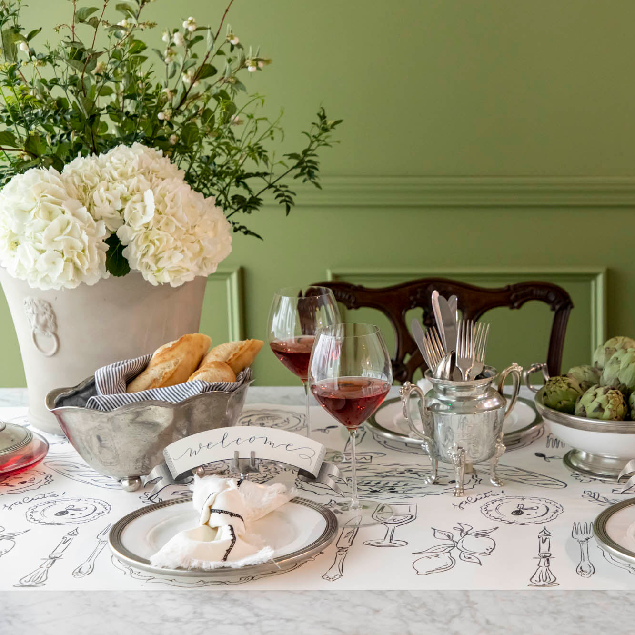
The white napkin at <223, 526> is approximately 0.17 m in width.
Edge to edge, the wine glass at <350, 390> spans 0.10 m.
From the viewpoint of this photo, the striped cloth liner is 1.74 m away.
